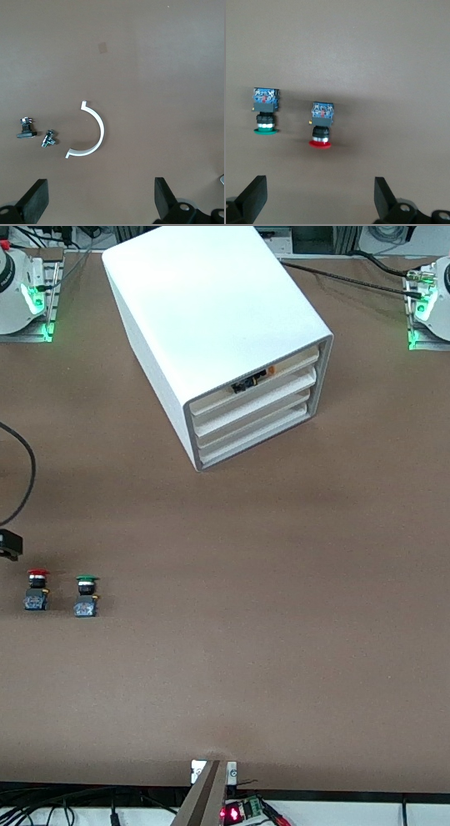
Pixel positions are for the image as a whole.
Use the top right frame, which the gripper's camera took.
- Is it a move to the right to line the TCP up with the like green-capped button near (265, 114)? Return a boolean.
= False
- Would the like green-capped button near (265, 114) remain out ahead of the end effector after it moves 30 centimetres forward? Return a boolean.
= False
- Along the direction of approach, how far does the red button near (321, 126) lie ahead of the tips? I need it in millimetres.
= 156
